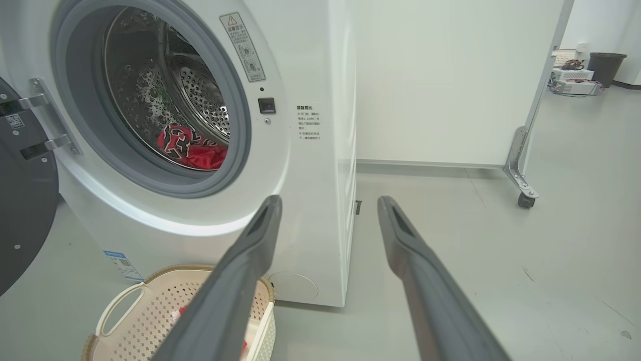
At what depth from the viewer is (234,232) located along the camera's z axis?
17.13 inches

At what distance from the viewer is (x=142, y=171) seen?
0.435m

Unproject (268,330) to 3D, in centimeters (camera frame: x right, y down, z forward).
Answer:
(-8.6, 25.2, 40.8)

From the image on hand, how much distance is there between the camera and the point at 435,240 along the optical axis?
2.301 ft

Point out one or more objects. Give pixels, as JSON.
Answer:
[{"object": "dark bin", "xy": [606, 65]}]

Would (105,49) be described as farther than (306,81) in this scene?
Yes

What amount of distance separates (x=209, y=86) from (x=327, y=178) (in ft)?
1.661

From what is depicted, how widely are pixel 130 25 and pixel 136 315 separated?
0.527m

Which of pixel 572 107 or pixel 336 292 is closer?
pixel 336 292

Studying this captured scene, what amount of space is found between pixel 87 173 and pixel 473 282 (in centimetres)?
84.7

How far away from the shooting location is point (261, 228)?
84 mm

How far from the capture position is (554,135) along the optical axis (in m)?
1.245

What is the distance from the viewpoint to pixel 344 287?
0.505 metres

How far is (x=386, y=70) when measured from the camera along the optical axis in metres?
0.782

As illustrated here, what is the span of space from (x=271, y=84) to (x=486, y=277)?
0.650 metres

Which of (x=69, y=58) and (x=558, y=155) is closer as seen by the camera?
(x=69, y=58)

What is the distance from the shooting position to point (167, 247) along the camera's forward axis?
0.495m

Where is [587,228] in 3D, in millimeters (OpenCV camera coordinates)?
(786, 147, 690)
